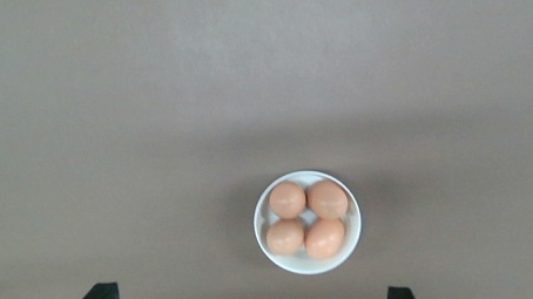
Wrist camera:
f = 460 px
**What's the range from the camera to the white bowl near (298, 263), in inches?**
20.5 in

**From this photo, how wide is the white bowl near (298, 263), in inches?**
4.8 in

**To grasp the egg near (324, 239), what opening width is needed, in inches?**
1.7 in

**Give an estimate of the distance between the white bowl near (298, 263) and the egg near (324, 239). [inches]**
1.7 in

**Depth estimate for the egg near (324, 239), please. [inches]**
20.0 in

